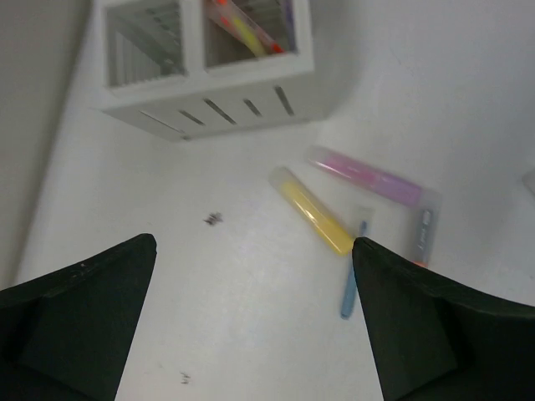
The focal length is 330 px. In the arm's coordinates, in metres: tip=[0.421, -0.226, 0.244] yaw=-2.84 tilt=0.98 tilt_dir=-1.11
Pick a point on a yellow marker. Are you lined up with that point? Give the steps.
Yellow marker: pixel (282, 180)
Going straight down, the gripper lands at: (305, 236)
Error right in the picture ≈ -0.024 m
Error up in the picture ≈ 0.064 m
Picture right, in the arm's axes = (cos(yaw), sin(yaw)) = (cos(-2.84), sin(-2.84)) = (-0.955, -0.297)
Picture up, in the arm's axes = (-sin(yaw), cos(yaw)) = (0.297, -0.955)
Move = error right × picture right + error up × picture up = -0.024 × (-0.955, -0.297) + 0.064 × (0.297, -0.955) = (0.042, -0.054) m
Target = tip + move = (0.421, -0.226) + (0.042, -0.054) = (0.463, -0.280) m
Distance to move = √(0.042² + (-0.054)²) = 0.068 m
Lined up (within 0.02 m)? 0.068 ≥ 0.02, so no
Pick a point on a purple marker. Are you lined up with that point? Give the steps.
Purple marker: pixel (364, 175)
Going straight down, the gripper lands at: (305, 236)
Error right in the picture ≈ 0.064 m
Error up in the picture ≈ 0.064 m
Picture right, in the arm's axes = (cos(yaw), sin(yaw)) = (cos(-2.84), sin(-2.84)) = (-0.955, -0.297)
Picture up, in the arm's axes = (-sin(yaw), cos(yaw)) = (0.297, -0.955)
Move = error right × picture right + error up × picture up = 0.064 × (-0.955, -0.297) + 0.064 × (0.297, -0.955) = (-0.042, -0.080) m
Target = tip + move = (0.421, -0.226) + (-0.042, -0.080) = (0.379, -0.306) m
Distance to move = √((-0.042)² + (-0.080)²) = 0.090 m
Lined up (within 0.02 m)? 0.090 ≥ 0.02, so no
